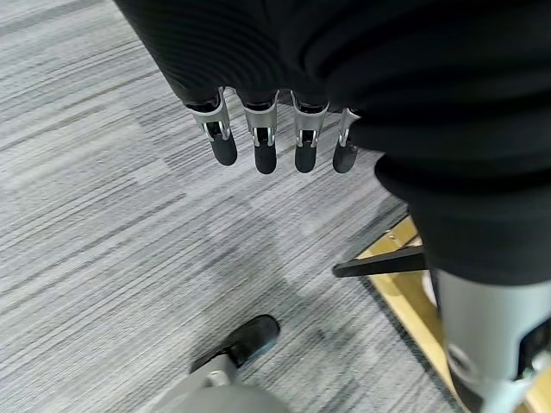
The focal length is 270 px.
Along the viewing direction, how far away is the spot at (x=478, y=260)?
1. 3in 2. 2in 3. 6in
2
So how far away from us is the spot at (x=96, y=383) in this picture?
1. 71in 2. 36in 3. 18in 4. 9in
3
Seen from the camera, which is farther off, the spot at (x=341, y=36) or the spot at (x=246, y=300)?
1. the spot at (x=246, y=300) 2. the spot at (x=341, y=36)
1
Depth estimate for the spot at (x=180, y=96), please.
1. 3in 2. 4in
2
